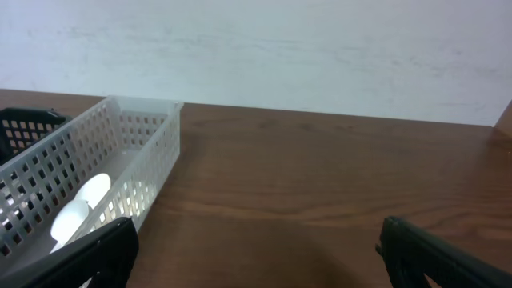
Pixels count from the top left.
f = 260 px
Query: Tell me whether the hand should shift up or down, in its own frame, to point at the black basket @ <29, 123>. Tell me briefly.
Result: It's down.
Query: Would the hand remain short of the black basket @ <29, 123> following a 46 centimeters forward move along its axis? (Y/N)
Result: N
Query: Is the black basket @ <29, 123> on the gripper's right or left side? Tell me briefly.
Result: Going by the photo, left.
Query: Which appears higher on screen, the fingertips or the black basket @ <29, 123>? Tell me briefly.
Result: The black basket @ <29, 123> is higher in the photo.
